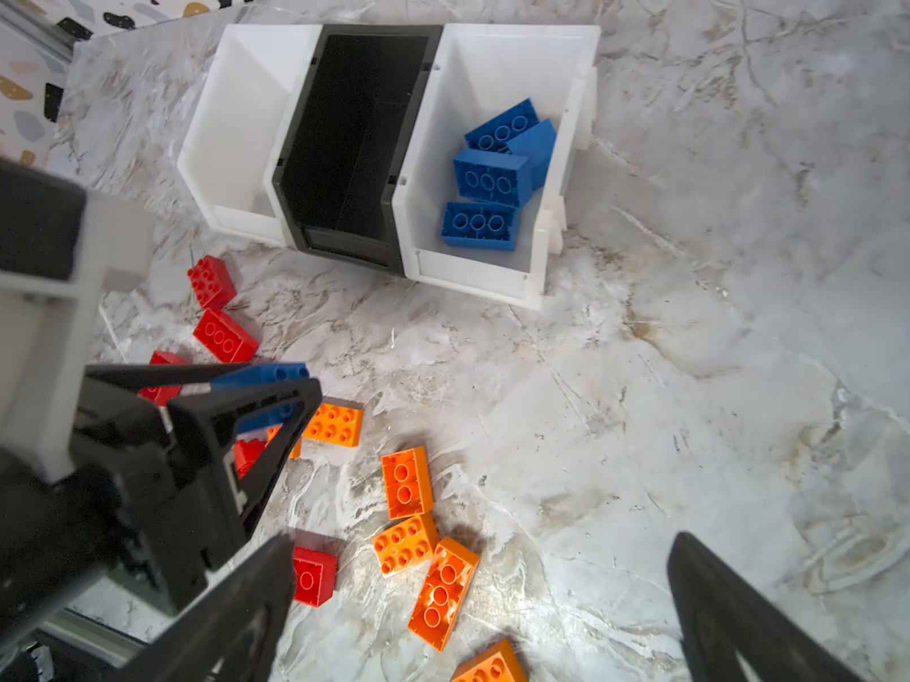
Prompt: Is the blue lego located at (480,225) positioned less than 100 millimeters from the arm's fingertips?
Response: No.

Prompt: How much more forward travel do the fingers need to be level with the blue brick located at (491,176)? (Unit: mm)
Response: The blue brick located at (491,176): 265 millimeters.

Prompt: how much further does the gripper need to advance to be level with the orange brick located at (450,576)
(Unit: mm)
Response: Close to 123 millimeters.

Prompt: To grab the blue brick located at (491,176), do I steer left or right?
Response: Right, as far as I can tell.

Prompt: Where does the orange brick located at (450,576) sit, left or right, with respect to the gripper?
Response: Left, judging by the image.

